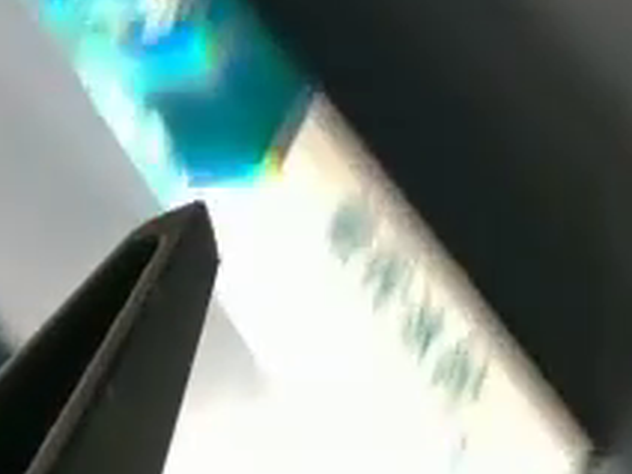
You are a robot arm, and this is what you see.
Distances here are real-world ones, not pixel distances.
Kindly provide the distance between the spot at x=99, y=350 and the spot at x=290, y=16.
That's roughly 0.211 m.
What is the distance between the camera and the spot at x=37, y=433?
0.097 m from the camera.
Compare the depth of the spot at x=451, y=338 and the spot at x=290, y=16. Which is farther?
The spot at x=290, y=16 is deeper.
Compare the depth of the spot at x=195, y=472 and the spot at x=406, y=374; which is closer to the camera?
The spot at x=406, y=374.
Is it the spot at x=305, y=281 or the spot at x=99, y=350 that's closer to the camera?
The spot at x=99, y=350.
